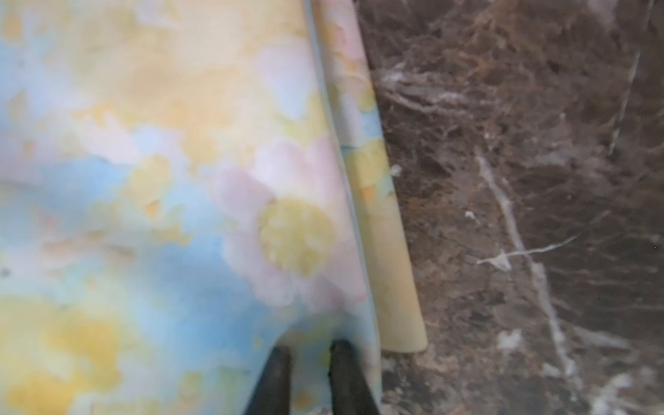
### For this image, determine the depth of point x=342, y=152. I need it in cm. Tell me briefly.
9.3 cm from the camera.

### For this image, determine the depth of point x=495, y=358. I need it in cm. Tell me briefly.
11.3 cm from the camera.

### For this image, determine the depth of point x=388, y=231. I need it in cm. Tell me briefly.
10.1 cm from the camera.

